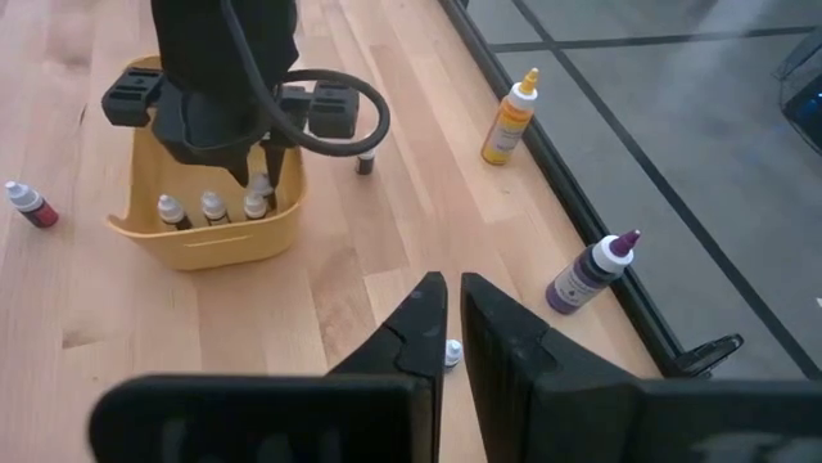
Q1. What width must the gripper clear to close on the purple bottle at (x=586, y=277)?
A1. To grasp the purple bottle at (x=586, y=277), the gripper must open about 3.4 centimetres.

Q2. please estimate depth for the purple bottle at (x=586, y=277)
A2. Measured from the camera, the purple bottle at (x=586, y=277) is 34.9 centimetres away.

